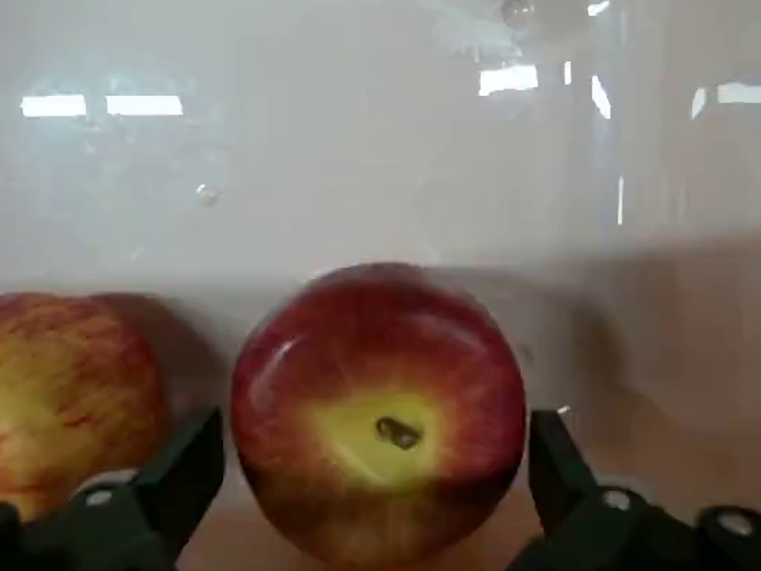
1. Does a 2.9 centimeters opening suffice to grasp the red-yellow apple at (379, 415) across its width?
No
